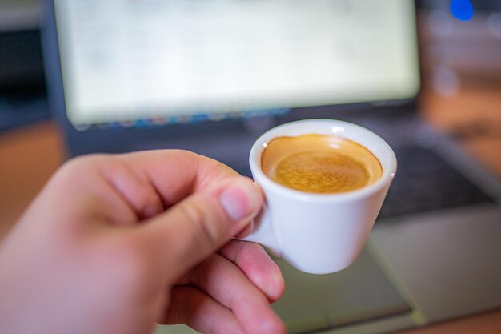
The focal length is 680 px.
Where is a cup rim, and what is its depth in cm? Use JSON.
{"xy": [314, 195], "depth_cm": 27.3}
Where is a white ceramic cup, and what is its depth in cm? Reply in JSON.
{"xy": [320, 214], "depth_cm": 27.6}
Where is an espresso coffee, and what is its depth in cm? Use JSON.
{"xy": [320, 164], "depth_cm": 32.4}
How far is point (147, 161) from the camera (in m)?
0.314
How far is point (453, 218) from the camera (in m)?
0.425
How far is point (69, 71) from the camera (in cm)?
44.1
